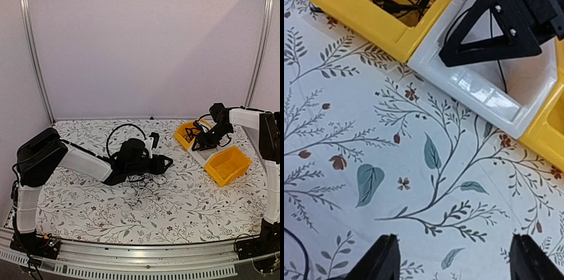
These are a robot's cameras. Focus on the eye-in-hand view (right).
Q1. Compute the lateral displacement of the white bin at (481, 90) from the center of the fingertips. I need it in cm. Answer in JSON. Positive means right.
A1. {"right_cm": 2.2}

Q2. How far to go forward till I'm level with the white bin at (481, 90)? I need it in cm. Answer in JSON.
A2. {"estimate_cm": 15.8}

